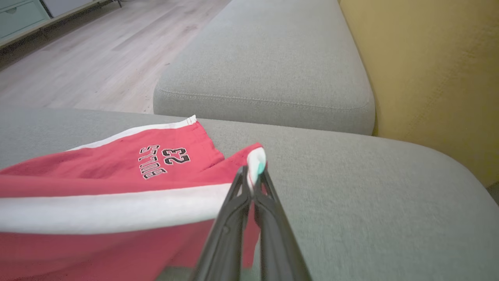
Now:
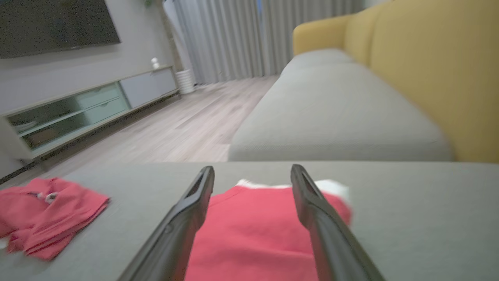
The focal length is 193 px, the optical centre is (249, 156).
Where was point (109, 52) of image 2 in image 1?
out of view
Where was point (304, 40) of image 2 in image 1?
out of view
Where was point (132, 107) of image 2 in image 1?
[53, 15]
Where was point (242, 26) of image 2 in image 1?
out of view
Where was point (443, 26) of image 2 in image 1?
out of view
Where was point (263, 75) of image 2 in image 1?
out of view
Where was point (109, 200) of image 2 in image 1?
out of view
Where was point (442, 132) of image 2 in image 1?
[373, 96]
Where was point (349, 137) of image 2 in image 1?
[279, 94]
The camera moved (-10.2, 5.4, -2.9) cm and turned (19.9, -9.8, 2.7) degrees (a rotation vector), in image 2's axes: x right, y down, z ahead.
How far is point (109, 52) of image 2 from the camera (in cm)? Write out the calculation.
Match in image 1: out of view, so can't triangulate
Depth ~ 223.1 cm
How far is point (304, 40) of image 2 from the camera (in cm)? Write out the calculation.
Match in image 1: out of view, so can't triangulate
Depth ~ 228.6 cm
